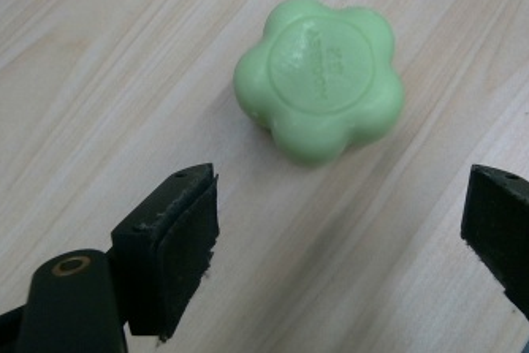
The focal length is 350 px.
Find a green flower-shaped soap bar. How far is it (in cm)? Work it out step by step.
Position in the image: (319, 83)
Endpoints: (267, 19), (382, 133)
Span in the image = sqrt((382 - 267)**2 + (133 - 19)**2) = 162 px
Real span ~ 6.2 cm
Distance = focal length * real span / span in the image = 350 * 6.2 / 162 = 13.4 cm
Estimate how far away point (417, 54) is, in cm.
16.1
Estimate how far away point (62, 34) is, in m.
0.167
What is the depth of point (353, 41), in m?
0.124
